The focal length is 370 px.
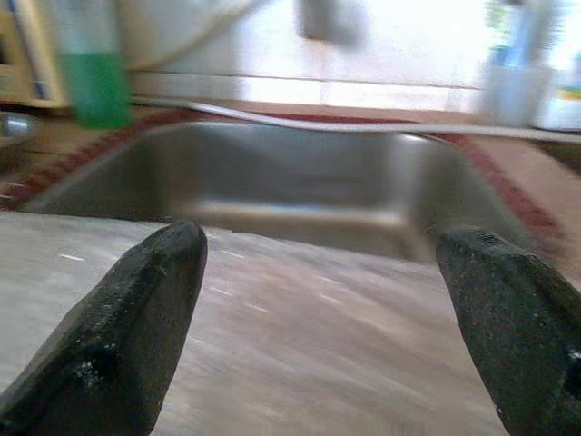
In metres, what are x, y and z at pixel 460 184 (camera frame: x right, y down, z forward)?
(0.189, -0.031, 0.410)

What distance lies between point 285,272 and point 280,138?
36.3 centimetres

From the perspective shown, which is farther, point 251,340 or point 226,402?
point 251,340

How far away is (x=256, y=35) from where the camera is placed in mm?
536

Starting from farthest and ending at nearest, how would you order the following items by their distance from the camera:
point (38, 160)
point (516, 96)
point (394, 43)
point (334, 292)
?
point (394, 43)
point (516, 96)
point (38, 160)
point (334, 292)

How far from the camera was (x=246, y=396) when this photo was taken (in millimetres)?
121

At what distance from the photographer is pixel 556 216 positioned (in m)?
0.278

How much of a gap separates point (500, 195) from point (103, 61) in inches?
16.85

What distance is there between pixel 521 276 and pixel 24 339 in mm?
167

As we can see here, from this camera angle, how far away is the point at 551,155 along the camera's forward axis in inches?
15.64

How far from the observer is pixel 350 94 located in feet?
1.839

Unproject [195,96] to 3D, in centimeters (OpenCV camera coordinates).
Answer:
(-15.1, -18.4, 58.6)

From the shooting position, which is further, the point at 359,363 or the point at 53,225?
the point at 53,225

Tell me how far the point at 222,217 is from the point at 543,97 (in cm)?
44.9

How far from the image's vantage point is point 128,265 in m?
0.073

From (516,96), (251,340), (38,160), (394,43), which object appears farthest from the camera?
(394,43)

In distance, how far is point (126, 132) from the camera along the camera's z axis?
444mm

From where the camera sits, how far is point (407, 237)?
51.0 cm

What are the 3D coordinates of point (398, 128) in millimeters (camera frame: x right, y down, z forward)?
(139, -109, 478)

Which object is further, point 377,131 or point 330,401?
point 377,131

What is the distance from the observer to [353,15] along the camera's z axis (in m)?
0.510

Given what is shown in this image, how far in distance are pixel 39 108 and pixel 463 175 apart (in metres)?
0.502

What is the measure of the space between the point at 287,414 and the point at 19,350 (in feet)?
0.337
